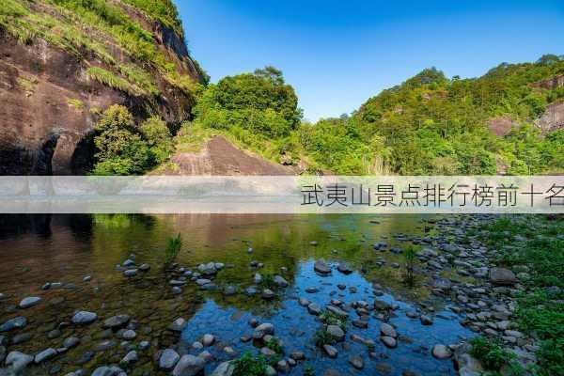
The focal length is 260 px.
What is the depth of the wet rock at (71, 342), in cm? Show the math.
Endpoints: (62, 345), (79, 338)
Physical span ≈ 25.0 cm
Span in the image = sqrt((79 - 62)^2 + (345 - 338)^2) = 18 px
Depth = focal length * physical span / span in the image = 260 * 25.0 / 18 = 361.1 cm
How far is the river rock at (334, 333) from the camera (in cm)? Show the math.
Endpoints: (328, 325), (343, 339)
Physical span ≈ 32.3 cm
Span in the image = sqrt((343 - 328)^2 + (339 - 325)^2) = 21 px
Depth = focal length * physical span / span in the image = 260 * 32.3 / 21 = 399.9 cm
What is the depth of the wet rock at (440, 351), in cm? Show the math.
Endpoints: (431, 351), (452, 351)
Physical span ≈ 27.9 cm
Span in the image = 452 - 431 = 21 px
Depth = focal length * physical span / span in the image = 260 * 27.9 / 21 = 345.4 cm
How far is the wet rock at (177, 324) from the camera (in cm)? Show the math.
Endpoints: (183, 318), (172, 330)
Physical span ≈ 26.6 cm
Span in the image = sqrt((183 - 172)^2 + (330 - 318)^2) = 16 px
Depth = focal length * physical span / span in the image = 260 * 26.6 / 16 = 432.2 cm
